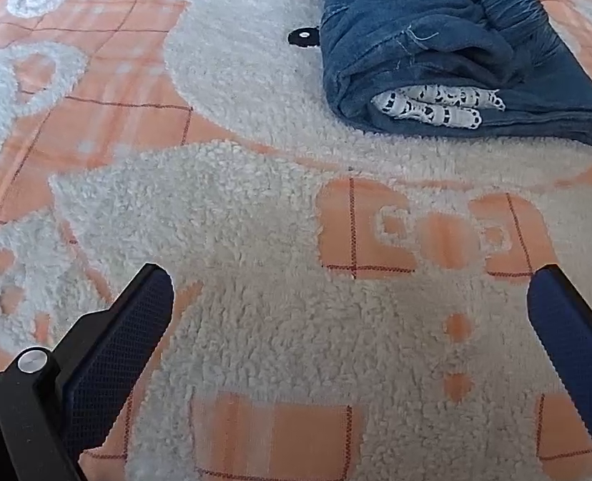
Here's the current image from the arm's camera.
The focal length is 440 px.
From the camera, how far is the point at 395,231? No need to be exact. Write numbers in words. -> one hundred seventy-five millimetres
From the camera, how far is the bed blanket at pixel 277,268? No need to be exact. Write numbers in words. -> one hundred sixty-four millimetres
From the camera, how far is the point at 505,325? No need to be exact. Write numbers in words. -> one hundred fifty-four millimetres
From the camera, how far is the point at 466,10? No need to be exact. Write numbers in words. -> one hundred ninety-six millimetres
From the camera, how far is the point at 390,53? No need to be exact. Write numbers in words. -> one hundred seventy-seven millimetres
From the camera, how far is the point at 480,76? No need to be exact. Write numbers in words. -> two hundred two millimetres
